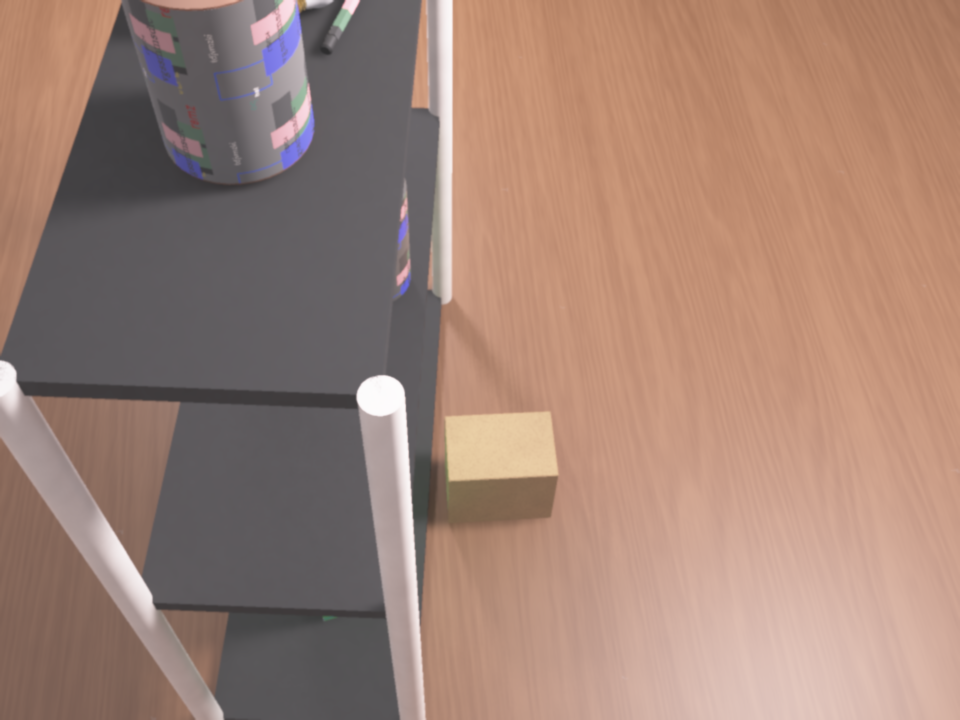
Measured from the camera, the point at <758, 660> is 92.5 cm away.
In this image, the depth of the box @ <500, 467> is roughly 92.9 cm.
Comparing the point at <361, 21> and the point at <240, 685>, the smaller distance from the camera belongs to the point at <361, 21>.
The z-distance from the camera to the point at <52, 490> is 52.0 cm.
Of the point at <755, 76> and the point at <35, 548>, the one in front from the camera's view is the point at <35, 548>.
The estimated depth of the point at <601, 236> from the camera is 119.0 cm.
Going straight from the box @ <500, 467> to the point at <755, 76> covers 69.2 cm.
